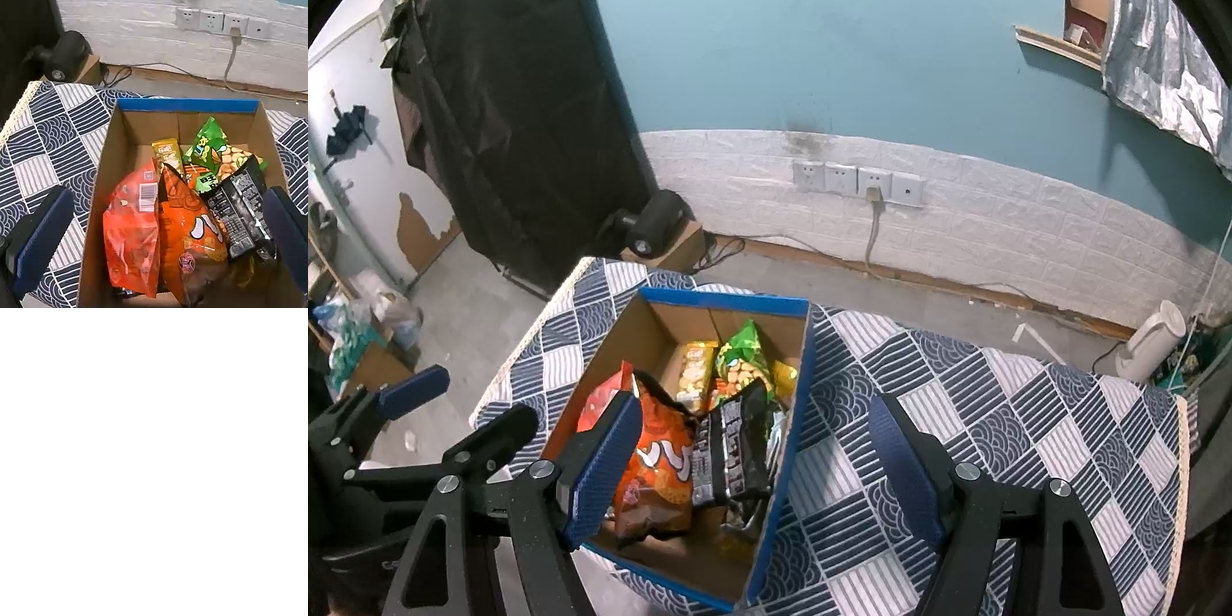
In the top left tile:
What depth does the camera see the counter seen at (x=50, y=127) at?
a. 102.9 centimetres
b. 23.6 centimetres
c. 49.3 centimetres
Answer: c
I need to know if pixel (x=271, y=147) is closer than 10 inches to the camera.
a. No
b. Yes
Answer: a
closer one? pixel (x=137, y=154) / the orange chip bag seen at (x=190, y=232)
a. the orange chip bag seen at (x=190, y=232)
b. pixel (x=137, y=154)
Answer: a
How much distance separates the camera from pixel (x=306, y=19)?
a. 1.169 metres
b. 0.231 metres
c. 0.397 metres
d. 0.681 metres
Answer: d
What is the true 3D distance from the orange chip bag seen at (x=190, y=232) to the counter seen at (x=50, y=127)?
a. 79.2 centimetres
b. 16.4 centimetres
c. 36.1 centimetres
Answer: c
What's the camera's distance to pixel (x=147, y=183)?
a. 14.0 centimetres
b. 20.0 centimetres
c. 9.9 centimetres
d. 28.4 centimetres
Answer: d
